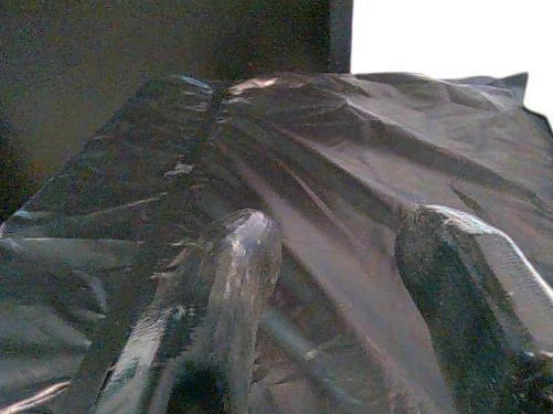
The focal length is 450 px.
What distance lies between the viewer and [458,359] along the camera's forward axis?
0.072 metres

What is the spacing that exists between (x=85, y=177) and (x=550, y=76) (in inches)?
19.45

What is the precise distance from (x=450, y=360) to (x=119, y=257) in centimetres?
26.8

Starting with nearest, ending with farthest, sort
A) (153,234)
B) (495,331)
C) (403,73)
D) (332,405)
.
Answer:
1. (495,331)
2. (332,405)
3. (153,234)
4. (403,73)

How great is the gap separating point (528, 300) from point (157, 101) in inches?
19.90

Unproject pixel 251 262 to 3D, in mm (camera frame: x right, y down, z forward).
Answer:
(-4, 10, 81)

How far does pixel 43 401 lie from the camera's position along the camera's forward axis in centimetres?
22.3

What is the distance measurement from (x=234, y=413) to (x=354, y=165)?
0.343 metres

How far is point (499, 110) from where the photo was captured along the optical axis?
477 mm

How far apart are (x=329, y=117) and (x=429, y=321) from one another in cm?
40.8

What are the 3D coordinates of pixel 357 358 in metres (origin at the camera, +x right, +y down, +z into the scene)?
(0.043, 0.080, 0.234)

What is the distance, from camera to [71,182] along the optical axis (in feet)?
1.257

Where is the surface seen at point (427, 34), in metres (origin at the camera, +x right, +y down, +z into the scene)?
(0.229, -0.260, 0.663)

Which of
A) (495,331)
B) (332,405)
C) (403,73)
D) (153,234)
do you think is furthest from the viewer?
(403,73)

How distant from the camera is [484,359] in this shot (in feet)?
0.208

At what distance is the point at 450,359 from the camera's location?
75 mm

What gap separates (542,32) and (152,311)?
2.467ft

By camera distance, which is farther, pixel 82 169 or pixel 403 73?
pixel 403 73

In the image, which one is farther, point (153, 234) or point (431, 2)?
point (431, 2)

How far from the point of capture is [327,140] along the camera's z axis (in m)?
0.433

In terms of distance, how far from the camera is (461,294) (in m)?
0.070

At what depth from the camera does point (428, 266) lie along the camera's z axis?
0.084 m

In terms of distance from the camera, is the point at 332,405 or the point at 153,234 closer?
the point at 332,405
